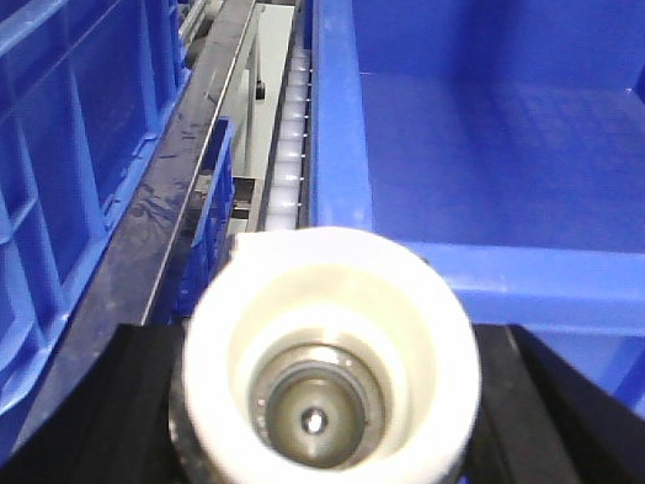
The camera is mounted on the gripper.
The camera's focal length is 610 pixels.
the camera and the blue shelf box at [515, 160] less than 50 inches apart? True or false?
True

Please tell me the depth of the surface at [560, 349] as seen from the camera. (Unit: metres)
0.187 metres

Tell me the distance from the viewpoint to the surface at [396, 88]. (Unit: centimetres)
58.4 centimetres

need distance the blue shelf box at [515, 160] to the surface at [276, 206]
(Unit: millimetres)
214 millimetres

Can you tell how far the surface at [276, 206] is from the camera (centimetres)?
42.6 centimetres

